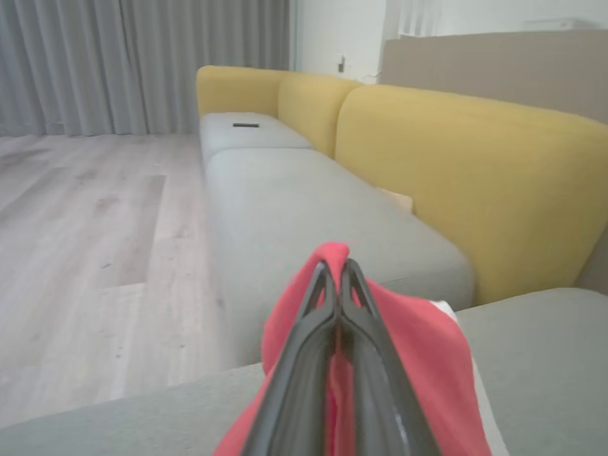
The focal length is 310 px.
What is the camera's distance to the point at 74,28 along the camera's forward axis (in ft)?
9.225

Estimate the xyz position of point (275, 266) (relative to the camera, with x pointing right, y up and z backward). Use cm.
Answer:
(-5.8, -7.9, -64.1)

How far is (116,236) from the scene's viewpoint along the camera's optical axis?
4.665ft

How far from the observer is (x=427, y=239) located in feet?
2.528

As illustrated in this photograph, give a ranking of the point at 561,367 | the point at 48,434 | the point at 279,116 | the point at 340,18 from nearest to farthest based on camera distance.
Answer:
1. the point at 48,434
2. the point at 561,367
3. the point at 340,18
4. the point at 279,116

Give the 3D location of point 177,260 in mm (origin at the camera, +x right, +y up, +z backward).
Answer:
(-499, -130, -1270)

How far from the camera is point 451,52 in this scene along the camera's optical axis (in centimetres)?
121.2

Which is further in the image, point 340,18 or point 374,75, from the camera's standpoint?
point 340,18

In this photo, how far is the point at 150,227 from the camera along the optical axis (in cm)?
152.0

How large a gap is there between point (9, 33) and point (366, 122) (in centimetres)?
327.1

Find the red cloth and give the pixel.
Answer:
(430, 354)

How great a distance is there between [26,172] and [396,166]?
2384 millimetres

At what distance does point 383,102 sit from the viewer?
47.22 inches

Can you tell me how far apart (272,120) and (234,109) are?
550 mm

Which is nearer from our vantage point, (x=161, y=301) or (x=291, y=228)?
(x=291, y=228)

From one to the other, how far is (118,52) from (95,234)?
236.0cm

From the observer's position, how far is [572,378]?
0.362m

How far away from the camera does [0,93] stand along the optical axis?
2.851 metres
